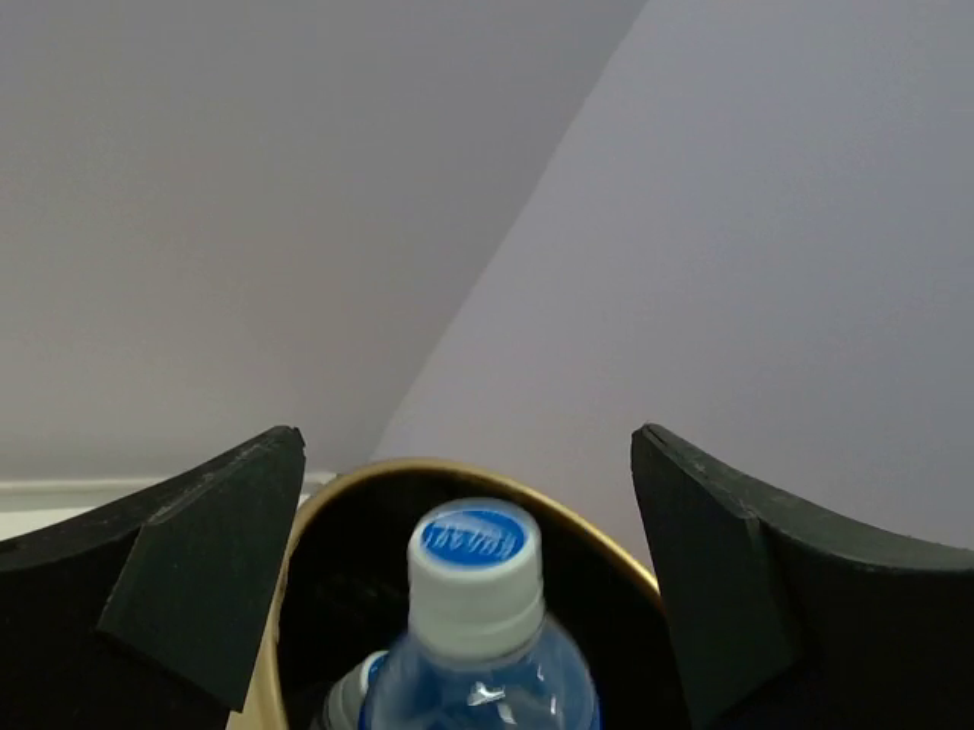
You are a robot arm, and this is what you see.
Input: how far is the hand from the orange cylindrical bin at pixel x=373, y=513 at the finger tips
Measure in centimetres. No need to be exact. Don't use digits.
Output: Thirteen centimetres.
